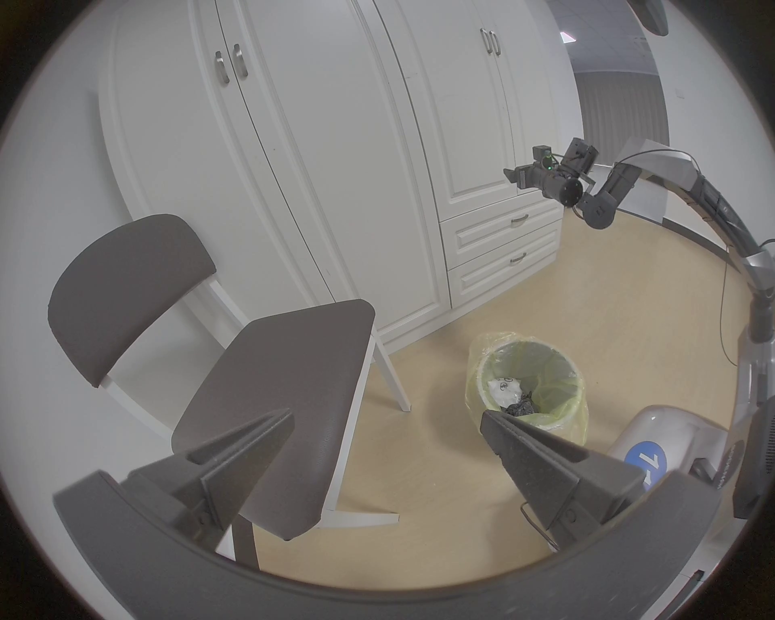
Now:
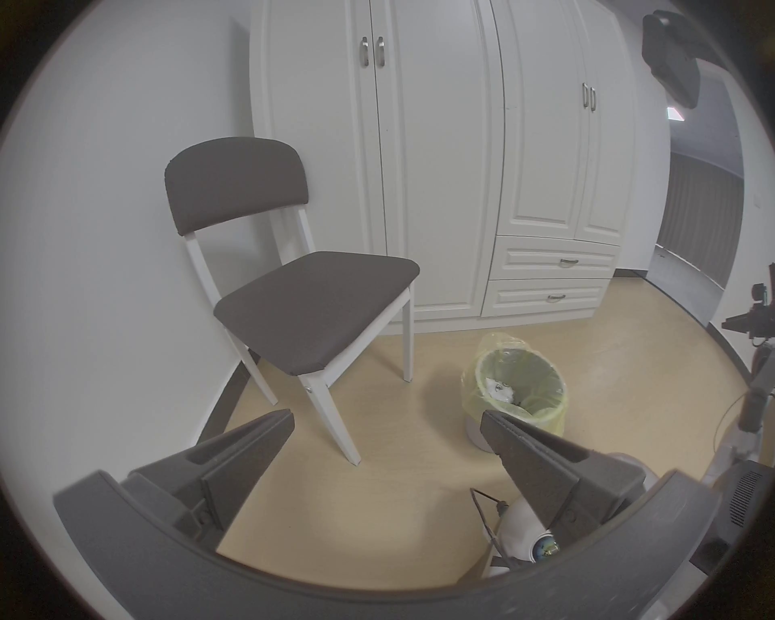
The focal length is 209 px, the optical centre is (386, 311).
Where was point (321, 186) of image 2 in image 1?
[225, 246]
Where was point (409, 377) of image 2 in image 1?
[408, 407]
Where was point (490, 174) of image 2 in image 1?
[411, 158]
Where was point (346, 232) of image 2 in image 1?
[275, 285]
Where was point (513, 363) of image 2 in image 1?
[510, 357]
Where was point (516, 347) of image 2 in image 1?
[508, 342]
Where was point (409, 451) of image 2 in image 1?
[442, 485]
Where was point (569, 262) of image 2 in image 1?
[520, 220]
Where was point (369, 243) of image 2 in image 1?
[303, 284]
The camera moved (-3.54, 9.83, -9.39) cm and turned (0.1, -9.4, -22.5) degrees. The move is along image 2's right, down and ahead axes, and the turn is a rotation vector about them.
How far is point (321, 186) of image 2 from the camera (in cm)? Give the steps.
In image 1: (225, 246)
Lens distortion: too large to triangulate
Estimated depth ≈ 58.1 cm
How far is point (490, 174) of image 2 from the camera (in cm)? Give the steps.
In image 1: (411, 158)
Lens distortion: too large to triangulate
Estimated depth ≈ 56.1 cm
